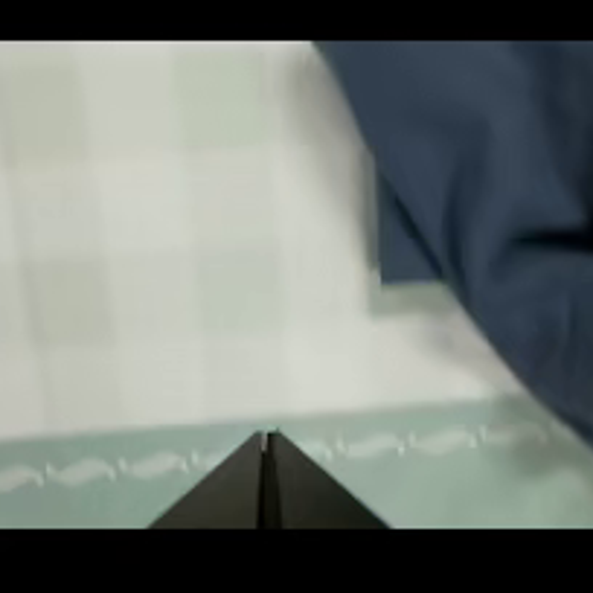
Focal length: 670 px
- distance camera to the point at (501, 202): 293 millimetres
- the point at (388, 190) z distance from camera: 304 millimetres
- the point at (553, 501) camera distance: 349 millimetres
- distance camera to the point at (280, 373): 327 millimetres
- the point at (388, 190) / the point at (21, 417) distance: 206 millimetres
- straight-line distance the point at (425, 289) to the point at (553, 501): 131 millimetres
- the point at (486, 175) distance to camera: 292 millimetres
